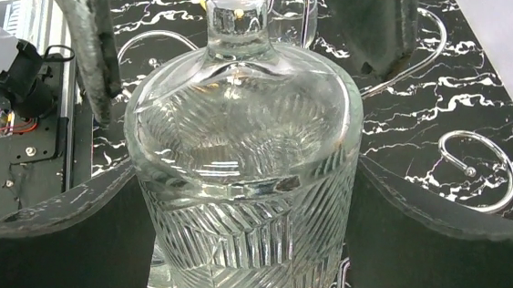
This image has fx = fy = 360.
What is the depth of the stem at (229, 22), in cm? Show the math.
True size: about 1.4 cm
Edges: (208, 24), (266, 21)
Size in pixels = sqrt((266 - 208)^2 + (24 - 21)^2) = 58 px
Depth = focal length * true size / size in pixels = 360 * 1.4 / 58 = 8.7 cm
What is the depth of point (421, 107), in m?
0.599
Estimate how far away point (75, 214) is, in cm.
7.8
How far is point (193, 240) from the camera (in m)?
0.091
